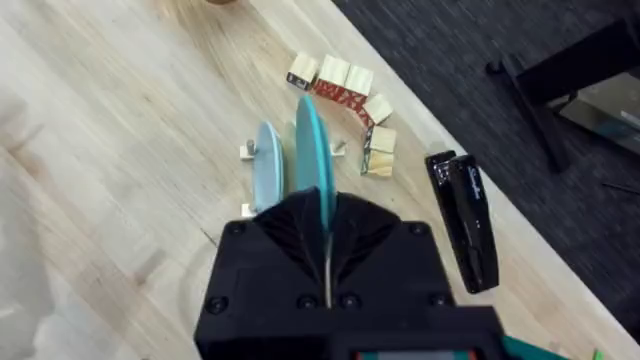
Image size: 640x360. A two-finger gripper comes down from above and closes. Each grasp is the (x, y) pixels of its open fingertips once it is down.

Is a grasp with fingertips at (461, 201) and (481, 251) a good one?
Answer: No

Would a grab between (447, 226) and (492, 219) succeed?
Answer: Yes

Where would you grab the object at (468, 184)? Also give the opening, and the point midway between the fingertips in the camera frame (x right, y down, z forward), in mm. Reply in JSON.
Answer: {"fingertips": [[452, 241], [487, 192]], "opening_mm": 79, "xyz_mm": [180, 51, 451]}

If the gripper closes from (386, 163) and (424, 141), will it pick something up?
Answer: No

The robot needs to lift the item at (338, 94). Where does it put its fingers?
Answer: [[347, 119], [353, 59]]

